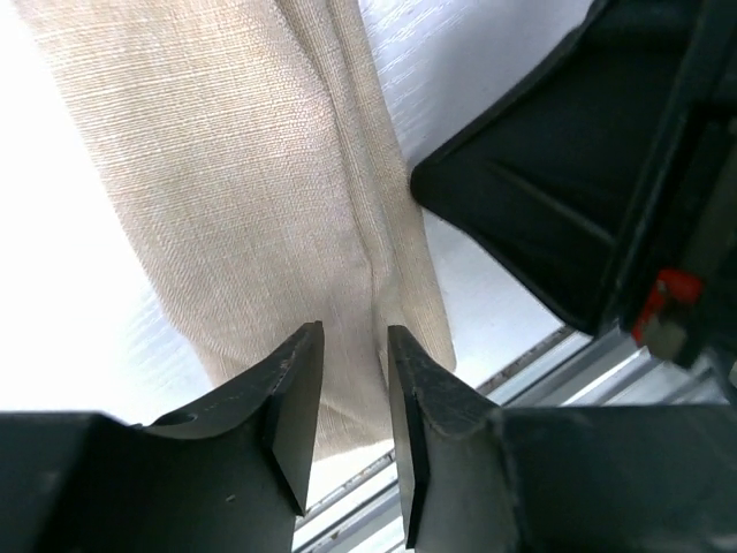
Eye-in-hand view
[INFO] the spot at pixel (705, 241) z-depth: 7.7 cm
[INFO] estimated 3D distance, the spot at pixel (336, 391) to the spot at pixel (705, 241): 12.7 cm
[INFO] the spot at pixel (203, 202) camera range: 14.8 cm
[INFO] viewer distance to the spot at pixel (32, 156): 14.1 cm
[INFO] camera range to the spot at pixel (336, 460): 21.1 cm
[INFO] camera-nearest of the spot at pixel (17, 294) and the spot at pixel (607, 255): the spot at pixel (607, 255)
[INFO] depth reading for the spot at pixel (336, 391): 17.1 cm
